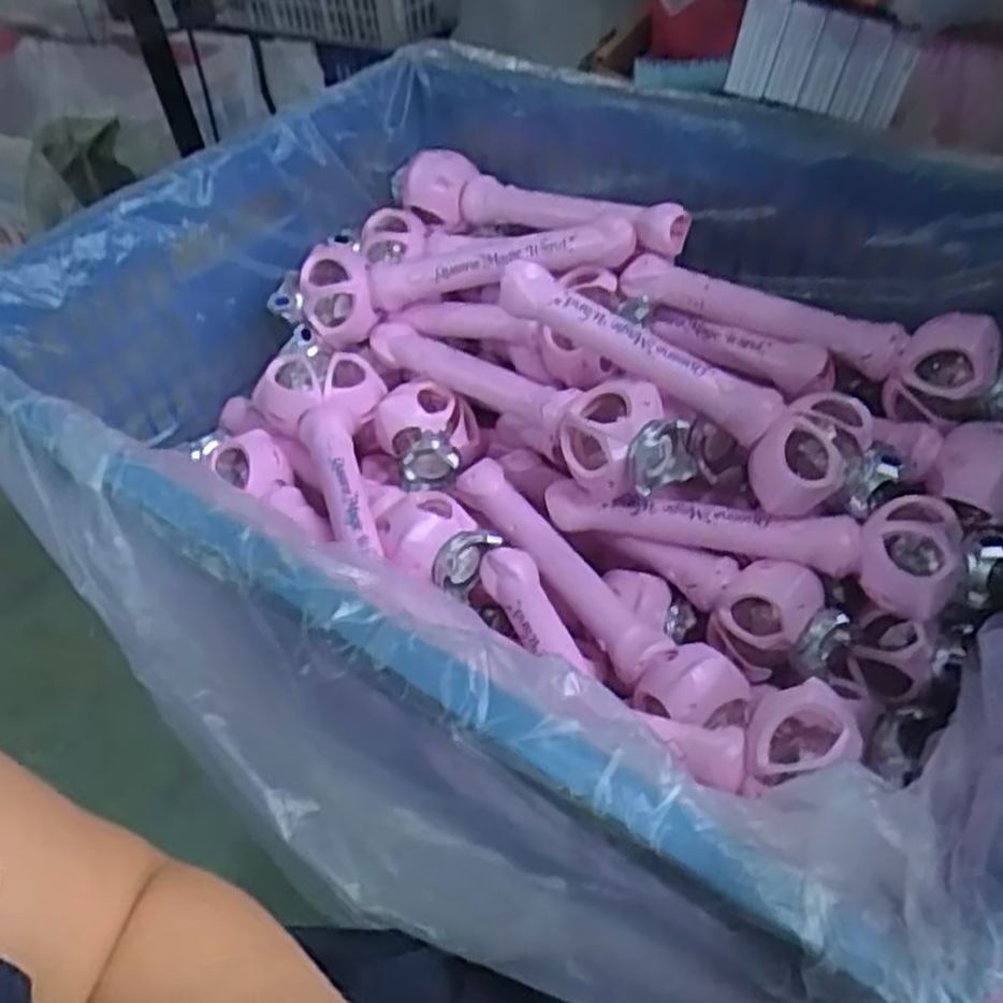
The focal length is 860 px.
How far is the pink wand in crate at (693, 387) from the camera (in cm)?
74.3
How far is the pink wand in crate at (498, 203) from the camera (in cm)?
87.1
